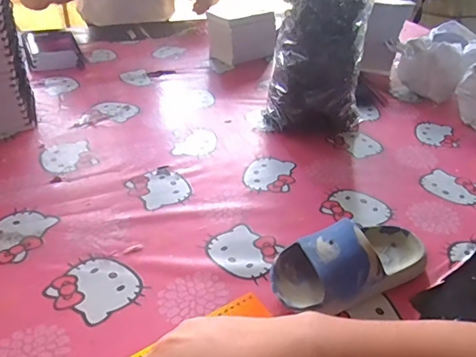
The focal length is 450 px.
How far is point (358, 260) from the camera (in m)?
0.431
